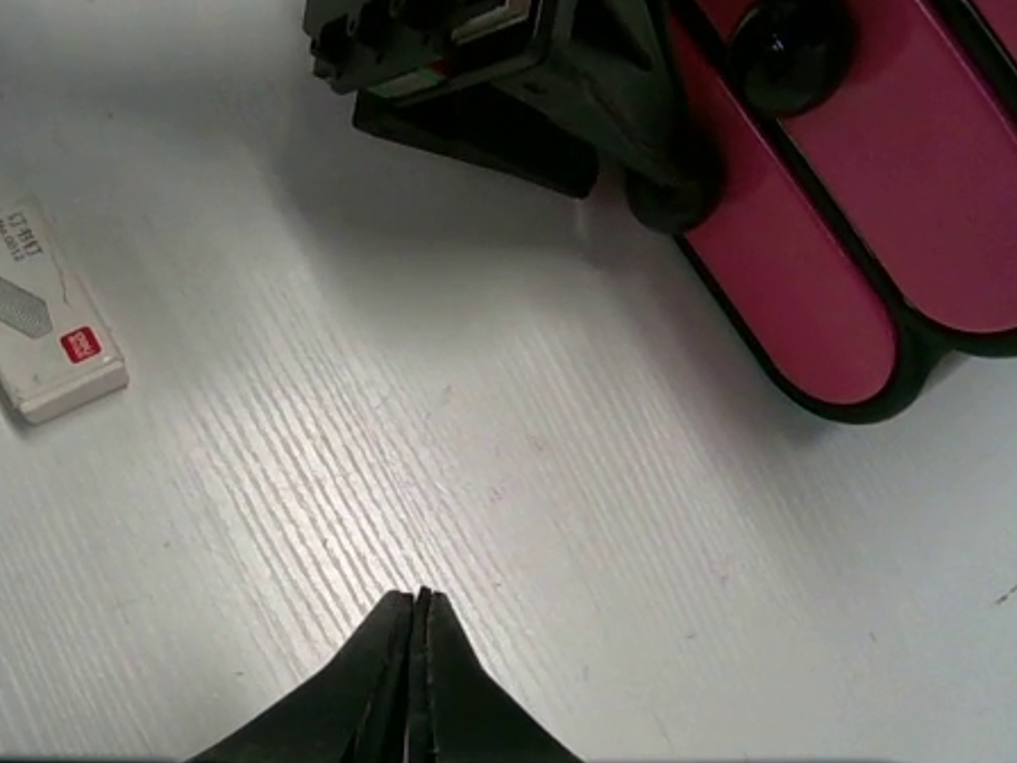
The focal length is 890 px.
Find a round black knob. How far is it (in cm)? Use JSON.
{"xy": [793, 48], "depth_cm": 21.2}
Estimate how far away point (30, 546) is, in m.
0.236
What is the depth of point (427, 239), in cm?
28.6
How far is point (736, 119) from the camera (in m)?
0.253
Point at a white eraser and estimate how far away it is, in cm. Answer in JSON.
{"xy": [51, 348], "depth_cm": 23.3}
